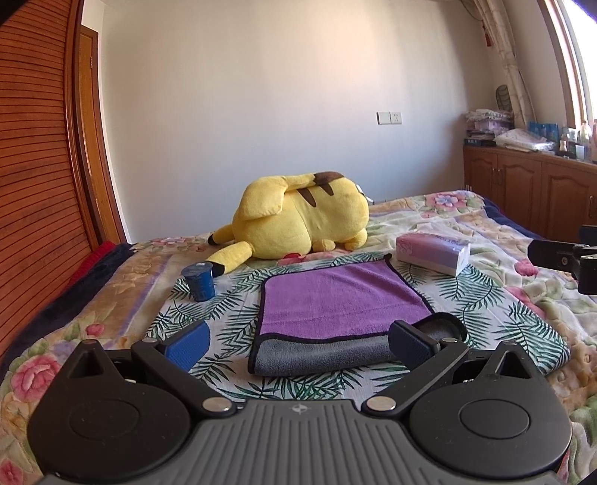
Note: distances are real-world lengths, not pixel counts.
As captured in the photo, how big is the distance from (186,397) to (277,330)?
37.0cm

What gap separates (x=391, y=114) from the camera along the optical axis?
1.575 metres

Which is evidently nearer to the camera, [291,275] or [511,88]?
[291,275]

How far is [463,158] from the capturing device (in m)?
1.695

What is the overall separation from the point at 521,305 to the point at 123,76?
7.545ft

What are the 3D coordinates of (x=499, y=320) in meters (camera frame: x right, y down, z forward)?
(0.320, 0.101, 0.360)

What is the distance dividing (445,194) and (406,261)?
0.654 metres

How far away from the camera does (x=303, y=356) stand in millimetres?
339

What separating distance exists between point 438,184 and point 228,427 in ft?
6.750

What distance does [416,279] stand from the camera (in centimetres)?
52.7

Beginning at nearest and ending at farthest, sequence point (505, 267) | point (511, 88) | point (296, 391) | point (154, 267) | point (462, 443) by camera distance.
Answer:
point (462, 443)
point (296, 391)
point (505, 267)
point (154, 267)
point (511, 88)

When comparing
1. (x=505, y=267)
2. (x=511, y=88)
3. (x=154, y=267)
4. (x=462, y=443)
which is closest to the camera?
(x=462, y=443)

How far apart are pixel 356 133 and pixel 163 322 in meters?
1.587

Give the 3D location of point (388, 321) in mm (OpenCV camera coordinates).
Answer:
(134, 98, 406)

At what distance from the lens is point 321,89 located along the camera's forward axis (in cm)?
149.9

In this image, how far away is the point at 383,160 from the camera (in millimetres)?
1696

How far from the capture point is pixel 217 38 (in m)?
1.296

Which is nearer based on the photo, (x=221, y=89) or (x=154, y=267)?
(x=154, y=267)

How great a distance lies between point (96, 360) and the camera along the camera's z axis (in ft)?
0.237

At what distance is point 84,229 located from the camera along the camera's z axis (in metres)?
0.716

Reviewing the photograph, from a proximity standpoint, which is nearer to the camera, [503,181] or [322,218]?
[322,218]

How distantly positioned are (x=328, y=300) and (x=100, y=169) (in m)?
1.798

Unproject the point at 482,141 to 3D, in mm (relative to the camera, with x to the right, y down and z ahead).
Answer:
(1202, -780, 1441)
